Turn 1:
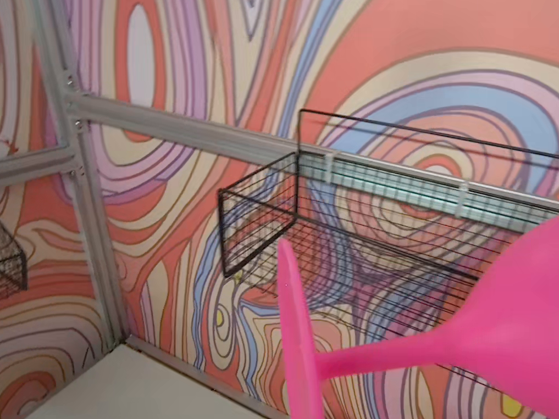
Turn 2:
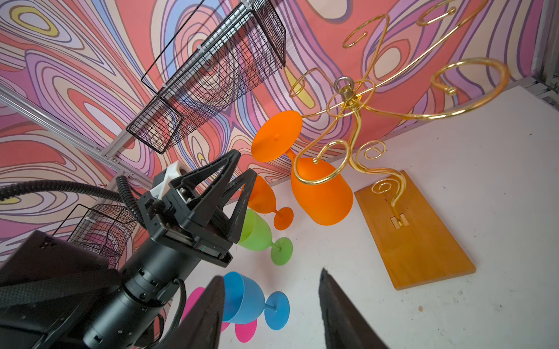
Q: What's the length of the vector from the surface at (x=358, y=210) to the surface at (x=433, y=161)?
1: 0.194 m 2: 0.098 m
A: 1
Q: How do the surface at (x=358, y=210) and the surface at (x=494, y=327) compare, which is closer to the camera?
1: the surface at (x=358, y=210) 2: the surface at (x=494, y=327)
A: 2
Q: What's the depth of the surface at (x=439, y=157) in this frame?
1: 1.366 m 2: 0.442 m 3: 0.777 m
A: 2
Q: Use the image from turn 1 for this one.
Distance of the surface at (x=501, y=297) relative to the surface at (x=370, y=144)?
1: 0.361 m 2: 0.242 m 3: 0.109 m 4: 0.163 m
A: 1
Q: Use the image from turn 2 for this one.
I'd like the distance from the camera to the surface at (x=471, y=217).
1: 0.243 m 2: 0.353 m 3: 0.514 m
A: 2
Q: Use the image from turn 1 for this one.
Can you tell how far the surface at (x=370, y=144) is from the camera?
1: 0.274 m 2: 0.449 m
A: 2
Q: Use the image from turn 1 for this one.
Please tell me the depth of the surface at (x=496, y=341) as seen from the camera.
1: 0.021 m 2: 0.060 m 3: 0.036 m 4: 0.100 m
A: 4
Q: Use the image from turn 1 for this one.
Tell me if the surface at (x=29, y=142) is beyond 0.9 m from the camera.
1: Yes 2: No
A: 2
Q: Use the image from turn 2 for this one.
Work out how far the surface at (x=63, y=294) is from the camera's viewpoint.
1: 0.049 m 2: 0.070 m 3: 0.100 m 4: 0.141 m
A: 4
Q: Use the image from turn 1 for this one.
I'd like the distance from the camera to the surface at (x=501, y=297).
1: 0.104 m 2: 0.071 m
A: 1
